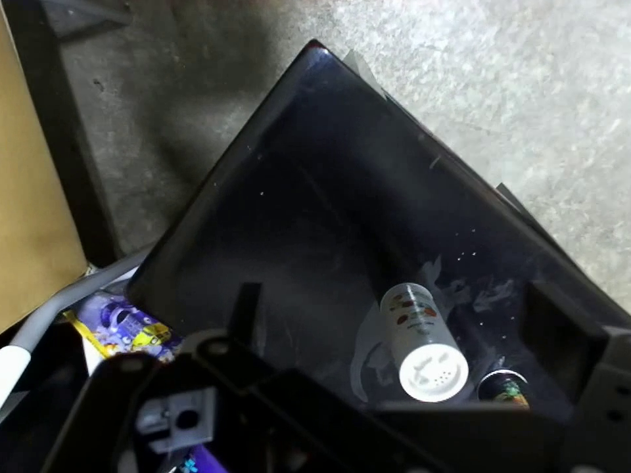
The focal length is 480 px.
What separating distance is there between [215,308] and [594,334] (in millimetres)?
292

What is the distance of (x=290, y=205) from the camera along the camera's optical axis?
0.347m

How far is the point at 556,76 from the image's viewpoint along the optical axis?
0.958 meters

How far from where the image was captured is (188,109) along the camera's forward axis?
3.266ft

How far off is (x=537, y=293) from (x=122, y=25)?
1017 mm

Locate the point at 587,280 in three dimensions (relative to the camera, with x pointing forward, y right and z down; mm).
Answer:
(366, 203, 33)

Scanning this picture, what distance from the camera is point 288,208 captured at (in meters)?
0.348

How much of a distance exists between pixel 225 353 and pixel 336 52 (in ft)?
3.050

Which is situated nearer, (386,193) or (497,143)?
(386,193)

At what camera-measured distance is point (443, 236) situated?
35.4 cm

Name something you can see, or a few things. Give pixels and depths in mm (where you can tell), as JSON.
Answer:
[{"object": "clear bottle", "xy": [423, 348]}, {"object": "purple-and-yellow wrapper", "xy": [127, 325], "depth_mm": 795}, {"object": "tabletop", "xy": [328, 197], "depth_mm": 345}]

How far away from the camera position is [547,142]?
99.8cm

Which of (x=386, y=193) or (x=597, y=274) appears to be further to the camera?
(x=597, y=274)

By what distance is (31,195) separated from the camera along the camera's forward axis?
0.521m

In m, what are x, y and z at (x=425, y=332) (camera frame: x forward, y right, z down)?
(0.295, 0.067, 0.059)

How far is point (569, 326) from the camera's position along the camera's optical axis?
133 mm

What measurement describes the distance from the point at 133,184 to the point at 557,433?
3.508 ft

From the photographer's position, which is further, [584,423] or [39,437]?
[39,437]
